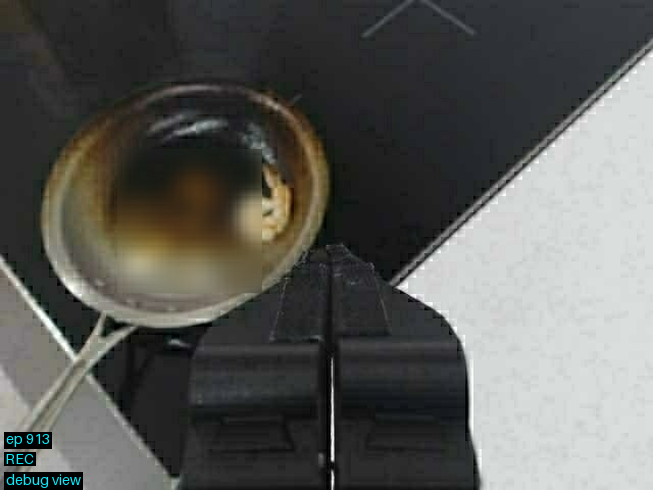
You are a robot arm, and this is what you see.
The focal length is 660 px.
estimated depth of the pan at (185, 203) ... 492 mm
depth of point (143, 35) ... 558 mm
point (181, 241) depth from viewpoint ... 480 mm
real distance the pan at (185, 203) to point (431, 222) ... 184 mm
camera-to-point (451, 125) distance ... 510 mm
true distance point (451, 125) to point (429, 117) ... 19 mm
